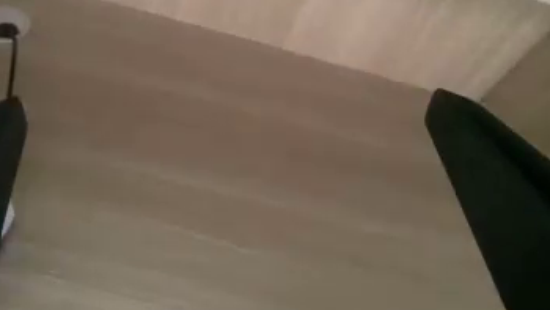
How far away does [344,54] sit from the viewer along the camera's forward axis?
0.645 metres

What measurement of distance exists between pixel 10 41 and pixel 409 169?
458 millimetres

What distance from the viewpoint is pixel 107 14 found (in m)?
0.580

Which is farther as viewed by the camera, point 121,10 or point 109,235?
point 121,10

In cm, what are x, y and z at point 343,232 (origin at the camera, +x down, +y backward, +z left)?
(7.4, -52.3, -6.5)

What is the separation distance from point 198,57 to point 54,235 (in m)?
0.270

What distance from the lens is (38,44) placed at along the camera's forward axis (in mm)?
522

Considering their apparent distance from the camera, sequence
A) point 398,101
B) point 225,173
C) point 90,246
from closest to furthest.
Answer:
point 90,246 < point 225,173 < point 398,101

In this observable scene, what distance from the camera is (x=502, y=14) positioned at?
58.3 cm

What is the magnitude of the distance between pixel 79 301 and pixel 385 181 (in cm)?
33.9

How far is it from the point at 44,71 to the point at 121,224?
191 mm

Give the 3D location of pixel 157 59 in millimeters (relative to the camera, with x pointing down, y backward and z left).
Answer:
(-109, -568, 131)

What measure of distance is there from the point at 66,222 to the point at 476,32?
0.478 metres

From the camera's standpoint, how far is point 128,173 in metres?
0.476

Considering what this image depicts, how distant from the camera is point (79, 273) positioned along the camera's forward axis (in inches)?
16.13

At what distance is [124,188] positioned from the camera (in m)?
0.466

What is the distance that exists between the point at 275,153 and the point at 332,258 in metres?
0.121

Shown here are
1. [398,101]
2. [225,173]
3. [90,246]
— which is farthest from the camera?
[398,101]

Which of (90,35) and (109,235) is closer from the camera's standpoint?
(109,235)

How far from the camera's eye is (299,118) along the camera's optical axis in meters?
0.588

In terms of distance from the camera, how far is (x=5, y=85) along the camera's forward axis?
1.577ft

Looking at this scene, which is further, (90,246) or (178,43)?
(178,43)

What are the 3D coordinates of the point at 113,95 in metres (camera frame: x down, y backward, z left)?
(-0.063, -0.520, 0.167)
